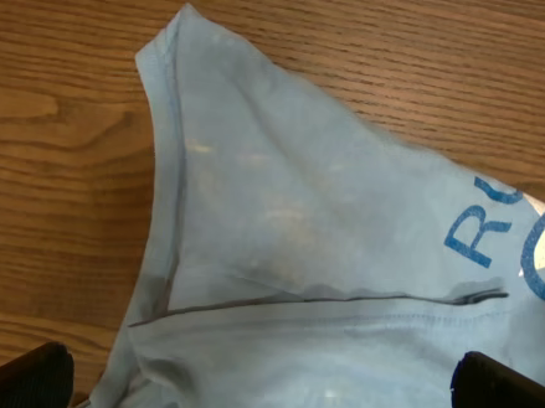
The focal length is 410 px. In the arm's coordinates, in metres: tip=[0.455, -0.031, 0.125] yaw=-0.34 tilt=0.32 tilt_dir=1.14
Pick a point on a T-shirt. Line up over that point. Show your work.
T-shirt: pixel (351, 262)
Spot straight below the gripper: (258, 254)
Offset right in the image ~ 0.051 m
Offset up in the image ~ -0.002 m
Image right, in the arm's axes = (cos(yaw), sin(yaw)) = (cos(-0.34), sin(-0.34)) = (0.943, -0.333)
Image up, in the arm's axes = (-sin(yaw), cos(yaw)) = (0.333, 0.943)
Move = offset right * image right + offset up * image up = 0.051 * (0.943, -0.333) + (-0.002) * (0.333, 0.943) = (0.047, -0.019) m
Goal = tip + move = (0.455, -0.031) + (0.047, -0.019) = (0.502, -0.050) m
Length of the move = sqrt(0.047**2 + (-0.019)**2) = 0.051 m
Lined up before moving (within 0.02 m)? 0.051 >= 0.02, so no
